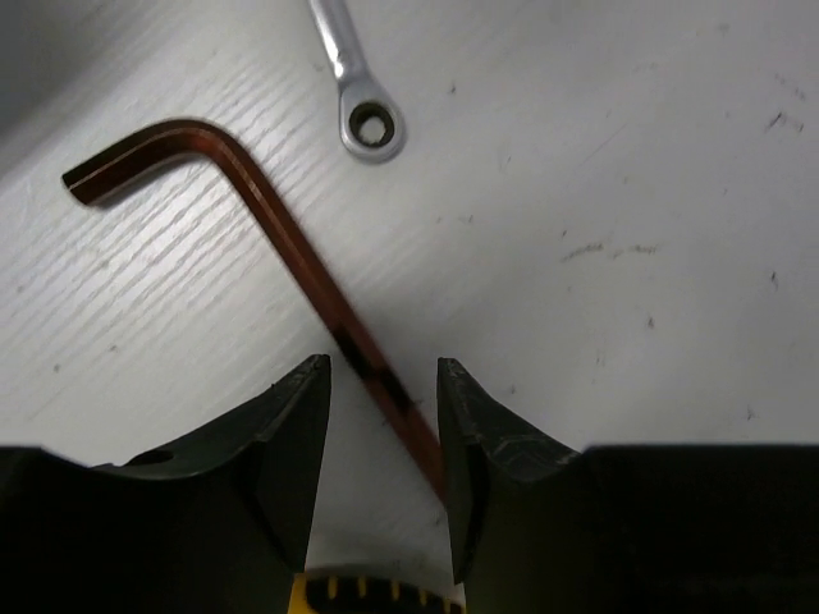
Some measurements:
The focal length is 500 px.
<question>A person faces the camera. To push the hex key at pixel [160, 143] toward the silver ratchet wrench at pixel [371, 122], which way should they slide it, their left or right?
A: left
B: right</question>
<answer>A</answer>
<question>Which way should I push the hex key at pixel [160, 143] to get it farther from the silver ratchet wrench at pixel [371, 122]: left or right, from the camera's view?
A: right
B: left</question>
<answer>B</answer>
